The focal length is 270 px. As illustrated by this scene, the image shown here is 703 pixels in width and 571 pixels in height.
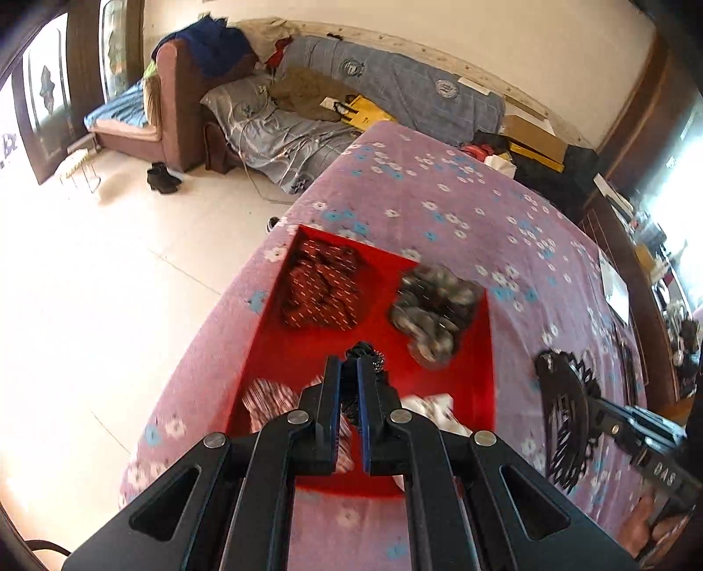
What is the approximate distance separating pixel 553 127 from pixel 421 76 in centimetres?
94.0

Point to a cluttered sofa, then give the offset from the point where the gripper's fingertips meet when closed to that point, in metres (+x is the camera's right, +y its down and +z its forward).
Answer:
[307, 114], offset (-0.236, -1.024, 1.118)

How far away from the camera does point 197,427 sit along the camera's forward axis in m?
0.18

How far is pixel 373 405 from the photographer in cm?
8.7

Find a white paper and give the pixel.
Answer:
(615, 289)

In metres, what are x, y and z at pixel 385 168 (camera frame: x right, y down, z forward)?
(0.063, -0.226, 0.450)

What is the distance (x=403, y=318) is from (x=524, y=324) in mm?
232

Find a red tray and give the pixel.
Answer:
(387,299)

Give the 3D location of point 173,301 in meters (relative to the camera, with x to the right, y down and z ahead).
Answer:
(-0.781, 0.038, 1.016)

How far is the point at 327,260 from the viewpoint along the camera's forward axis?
0.26 metres

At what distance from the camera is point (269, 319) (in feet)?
0.76

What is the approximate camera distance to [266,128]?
1.14 m

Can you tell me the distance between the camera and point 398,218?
0.38 meters

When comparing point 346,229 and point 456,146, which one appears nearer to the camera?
point 346,229

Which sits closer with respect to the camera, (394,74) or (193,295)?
(193,295)

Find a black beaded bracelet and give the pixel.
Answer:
(367,351)

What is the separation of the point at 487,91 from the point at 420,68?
42.2 cm

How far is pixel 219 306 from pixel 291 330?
3.15 inches

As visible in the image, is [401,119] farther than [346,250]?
Yes

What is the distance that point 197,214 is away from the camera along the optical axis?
128.7 centimetres

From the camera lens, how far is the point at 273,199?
144.4 cm
